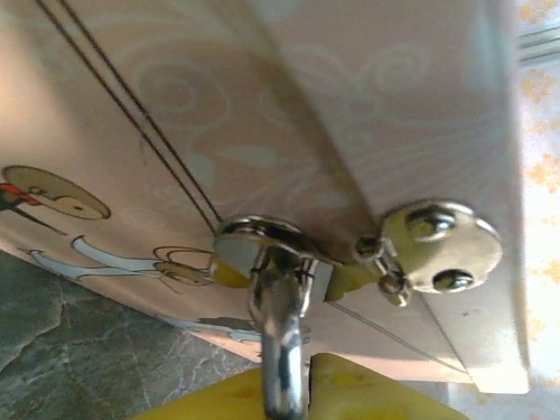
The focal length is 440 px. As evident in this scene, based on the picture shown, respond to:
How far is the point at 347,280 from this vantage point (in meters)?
0.069

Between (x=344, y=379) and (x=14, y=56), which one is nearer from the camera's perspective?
(x=14, y=56)

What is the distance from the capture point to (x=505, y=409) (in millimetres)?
560

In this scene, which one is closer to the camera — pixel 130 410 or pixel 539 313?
pixel 130 410

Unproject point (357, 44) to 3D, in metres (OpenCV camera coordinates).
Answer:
(0.006, -0.013, 0.034)

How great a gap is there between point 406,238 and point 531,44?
2.440 feet

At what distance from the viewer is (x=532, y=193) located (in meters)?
0.620

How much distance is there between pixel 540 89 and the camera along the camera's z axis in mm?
652

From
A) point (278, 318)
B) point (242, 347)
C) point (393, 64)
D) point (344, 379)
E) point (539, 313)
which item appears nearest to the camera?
point (393, 64)

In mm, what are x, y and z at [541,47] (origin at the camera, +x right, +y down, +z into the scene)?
(391, -243, 646)

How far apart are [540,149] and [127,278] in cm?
69.0

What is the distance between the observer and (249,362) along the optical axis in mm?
150

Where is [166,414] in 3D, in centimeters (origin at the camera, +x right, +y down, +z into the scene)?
(-1.8, 3.2, 6.8)

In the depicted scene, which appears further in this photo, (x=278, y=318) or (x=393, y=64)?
(x=278, y=318)

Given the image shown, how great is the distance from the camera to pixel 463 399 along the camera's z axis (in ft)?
1.919

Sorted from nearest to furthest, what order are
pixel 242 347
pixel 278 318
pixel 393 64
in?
pixel 393 64
pixel 278 318
pixel 242 347

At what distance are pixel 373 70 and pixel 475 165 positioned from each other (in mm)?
16

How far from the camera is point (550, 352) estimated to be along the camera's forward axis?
556 mm

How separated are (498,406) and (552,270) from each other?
0.195 meters

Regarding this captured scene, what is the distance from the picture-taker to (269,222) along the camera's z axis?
0.056 meters

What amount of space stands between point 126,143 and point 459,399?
657 mm

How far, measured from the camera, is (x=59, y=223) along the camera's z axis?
0.064m

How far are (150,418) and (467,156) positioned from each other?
0.059 metres
